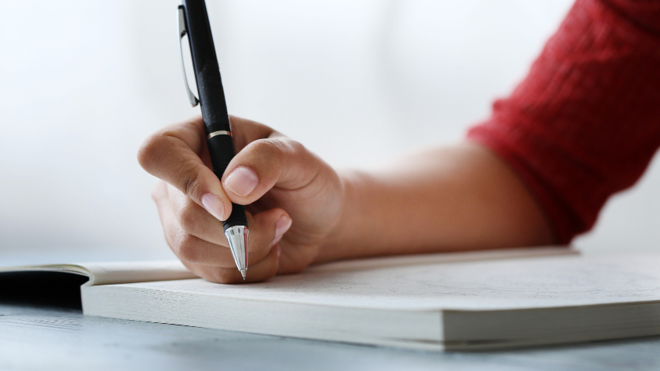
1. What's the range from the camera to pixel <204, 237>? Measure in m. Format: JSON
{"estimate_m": 0.373}
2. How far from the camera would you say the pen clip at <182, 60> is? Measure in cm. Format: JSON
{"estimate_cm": 40.1}
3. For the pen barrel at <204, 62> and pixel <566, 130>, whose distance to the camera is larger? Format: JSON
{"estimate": "pixel <566, 130>"}
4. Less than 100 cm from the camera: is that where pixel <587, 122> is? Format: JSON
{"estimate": true}
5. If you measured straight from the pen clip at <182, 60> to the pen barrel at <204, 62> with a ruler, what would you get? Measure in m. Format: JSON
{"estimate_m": 0.020}
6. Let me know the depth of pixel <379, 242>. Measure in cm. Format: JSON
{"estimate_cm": 50.4}
